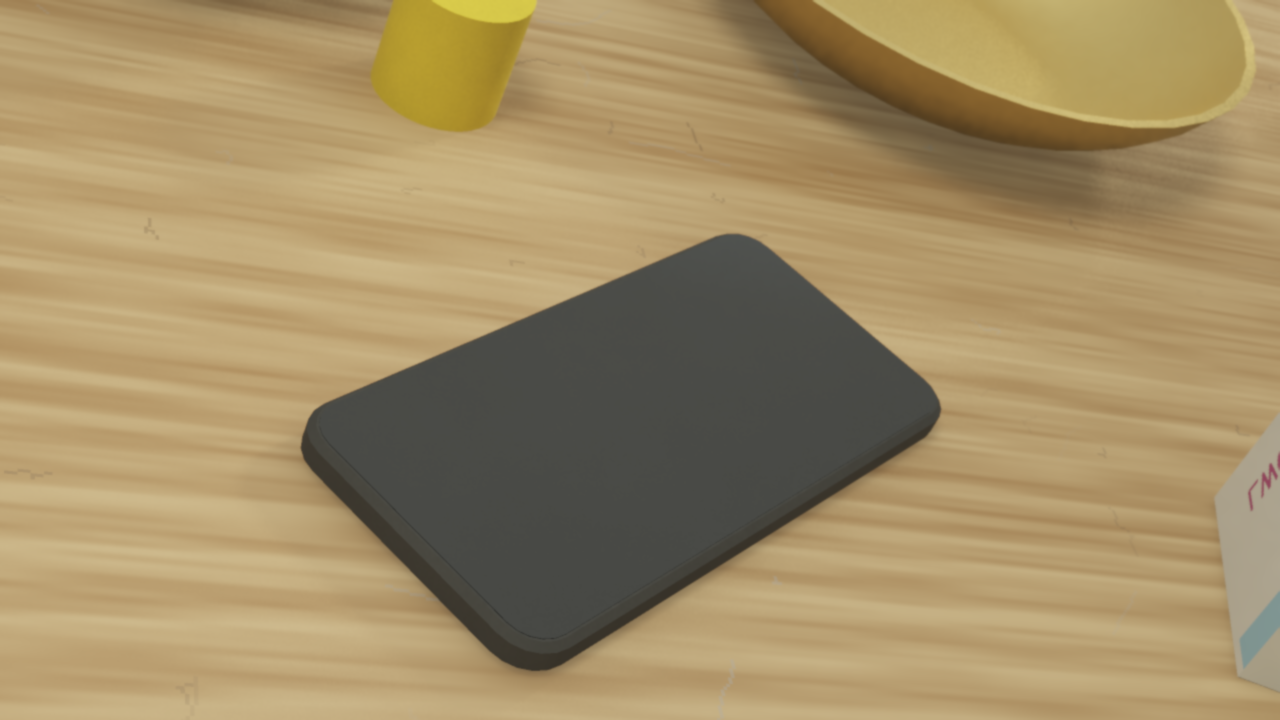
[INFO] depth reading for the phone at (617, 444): 39.6 centimeters.
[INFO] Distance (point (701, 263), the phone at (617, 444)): 7.1 centimeters.
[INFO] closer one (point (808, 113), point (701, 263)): Point (701, 263).
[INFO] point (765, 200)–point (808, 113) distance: 5.0 centimeters.
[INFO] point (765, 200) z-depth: 49.7 centimeters.
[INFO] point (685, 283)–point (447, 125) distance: 7.3 centimeters.
